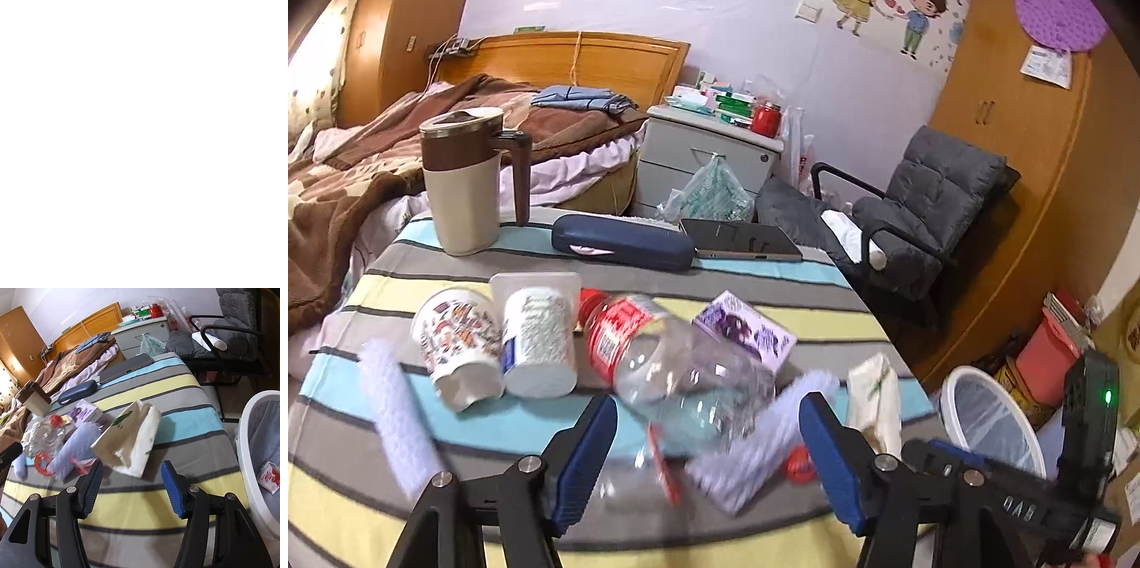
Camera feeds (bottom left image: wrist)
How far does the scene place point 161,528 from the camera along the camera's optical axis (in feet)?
0.339

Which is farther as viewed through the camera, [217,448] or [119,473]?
[119,473]

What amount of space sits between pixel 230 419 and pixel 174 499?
0.841 meters

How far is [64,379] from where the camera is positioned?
0.704 metres

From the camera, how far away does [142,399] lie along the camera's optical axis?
0.237m

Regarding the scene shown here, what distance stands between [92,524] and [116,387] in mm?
279

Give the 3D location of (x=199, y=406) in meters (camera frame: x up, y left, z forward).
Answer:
(0.033, -0.089, 0.182)

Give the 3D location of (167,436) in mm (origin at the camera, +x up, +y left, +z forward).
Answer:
(-12, -36, 170)

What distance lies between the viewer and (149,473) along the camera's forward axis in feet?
0.483

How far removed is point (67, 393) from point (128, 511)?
36.0cm

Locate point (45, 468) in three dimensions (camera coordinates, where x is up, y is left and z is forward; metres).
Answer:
(-0.072, 0.166, 0.181)

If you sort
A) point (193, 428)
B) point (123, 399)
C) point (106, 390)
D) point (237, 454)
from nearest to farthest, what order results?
point (237, 454) → point (193, 428) → point (123, 399) → point (106, 390)

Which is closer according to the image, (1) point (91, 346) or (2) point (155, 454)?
(2) point (155, 454)

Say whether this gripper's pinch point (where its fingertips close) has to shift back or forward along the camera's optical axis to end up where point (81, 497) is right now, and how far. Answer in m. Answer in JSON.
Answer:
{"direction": "back", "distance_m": 0.063}

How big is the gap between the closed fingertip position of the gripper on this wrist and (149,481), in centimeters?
3.1

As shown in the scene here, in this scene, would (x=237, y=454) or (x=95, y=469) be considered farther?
(x=237, y=454)

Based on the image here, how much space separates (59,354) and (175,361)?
148.7 centimetres

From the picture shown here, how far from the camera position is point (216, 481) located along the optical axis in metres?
0.114

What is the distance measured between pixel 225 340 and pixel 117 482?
576mm

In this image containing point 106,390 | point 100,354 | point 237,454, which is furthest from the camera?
point 100,354

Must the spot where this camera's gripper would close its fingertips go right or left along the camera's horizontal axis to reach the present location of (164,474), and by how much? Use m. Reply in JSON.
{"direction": "right", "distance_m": 0.029}

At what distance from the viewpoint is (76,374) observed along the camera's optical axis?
0.727 m

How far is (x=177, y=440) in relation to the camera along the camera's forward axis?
0.161 m

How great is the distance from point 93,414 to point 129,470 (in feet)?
0.379

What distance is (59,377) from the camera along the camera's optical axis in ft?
3.141

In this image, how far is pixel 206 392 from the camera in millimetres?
911

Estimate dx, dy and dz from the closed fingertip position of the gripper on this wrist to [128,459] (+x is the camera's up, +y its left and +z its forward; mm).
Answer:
(4, 5, 18)
